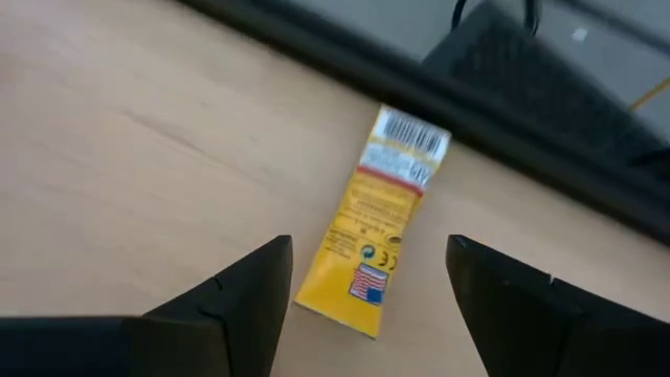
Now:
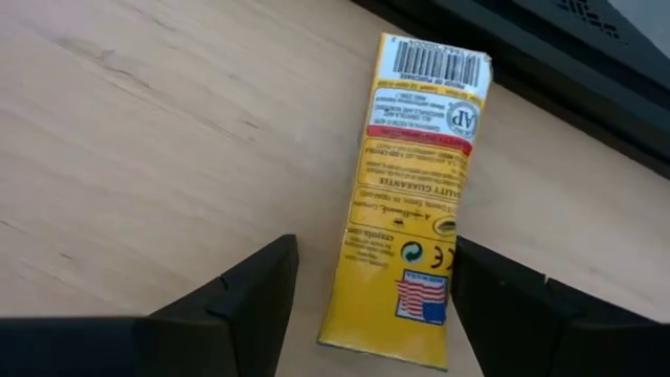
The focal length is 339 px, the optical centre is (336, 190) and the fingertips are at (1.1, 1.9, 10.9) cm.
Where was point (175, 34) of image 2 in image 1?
[220, 111]
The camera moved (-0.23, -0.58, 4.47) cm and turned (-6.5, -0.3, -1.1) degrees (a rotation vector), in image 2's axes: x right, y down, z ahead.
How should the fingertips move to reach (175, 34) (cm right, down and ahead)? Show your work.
Same point in image 1: (220, 111)
Lens distortion: small
With the camera's turn undone = (220, 111) rotated by (6.5, 0.3, 1.1) degrees = (220, 67)
Disparity in x = 220 - 175 = 45 px
Pixels from centre = 220 - 336 = -116 px
Depth = (focal length × move right - pixels from centre × move ahead) / disparity = (339 × (-0.23) - (-116) × 4.47) / 45 = (-77.97 - (-518.52)) / 45 = 440.55 / 45 = 9.8 cm
Right of the camera = (x - centre x) × depth / focal length = (175 - 336) × 9.8 / 339 = -4.7 cm
Down from the camera = (y - centre y) × depth / focal length = (34 - 190) × 9.8 / 339 = -4.5 cm
Offset = (right, down, depth) - fingertips = (-4.7, -4.5, 9.8) - (1.1, 1.9, 10.9) = (-5.8, -6.4, -1.1) cm
If I closed now, would that point be between the fingertips? no
